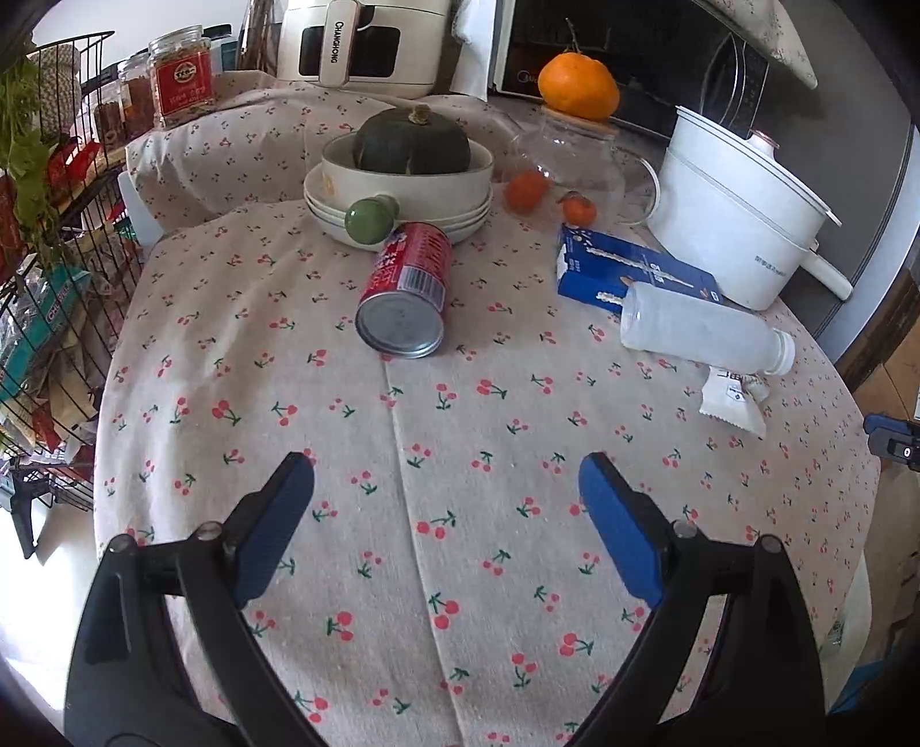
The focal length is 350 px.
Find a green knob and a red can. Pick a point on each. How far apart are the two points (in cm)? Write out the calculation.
Green knob: pixel (371, 219), depth ≈ 20.1 cm
Red can: pixel (409, 288), depth ≈ 18.1 cm
Gap in the image plane ≈ 5.5 cm
Depth gap = 20.1 - 18.1 = 2.0 cm
Total distance = √(gap in the image plane² + depth gap²) = √(5.5² + 2.0²) = 5.9 cm
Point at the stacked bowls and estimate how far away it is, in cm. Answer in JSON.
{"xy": [403, 196], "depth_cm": 23.0}
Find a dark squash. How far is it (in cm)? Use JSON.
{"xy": [411, 141], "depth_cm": 23.1}
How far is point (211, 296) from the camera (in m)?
0.218
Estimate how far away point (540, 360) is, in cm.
22.6
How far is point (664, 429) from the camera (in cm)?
20.1
